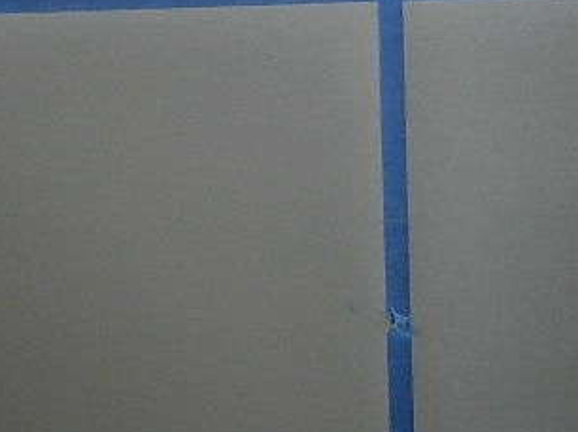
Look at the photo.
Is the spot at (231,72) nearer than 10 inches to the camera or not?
no
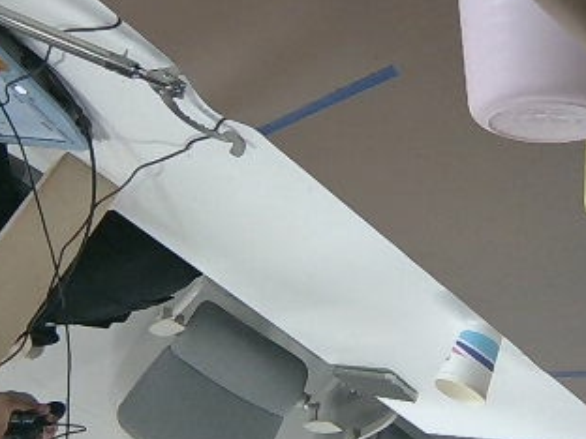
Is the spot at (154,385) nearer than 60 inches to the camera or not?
no
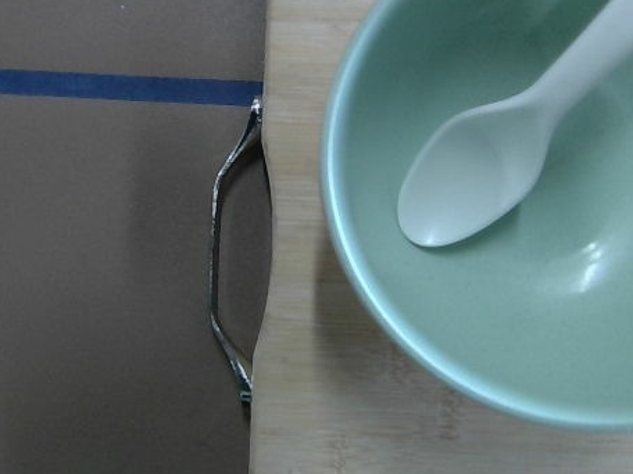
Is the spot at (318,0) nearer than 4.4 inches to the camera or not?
no
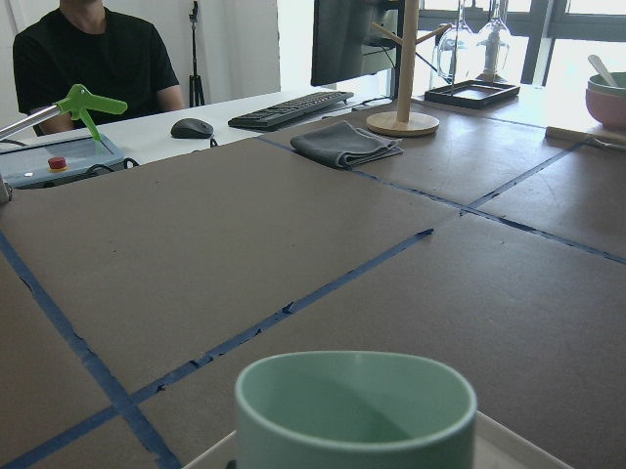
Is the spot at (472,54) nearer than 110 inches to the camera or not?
yes
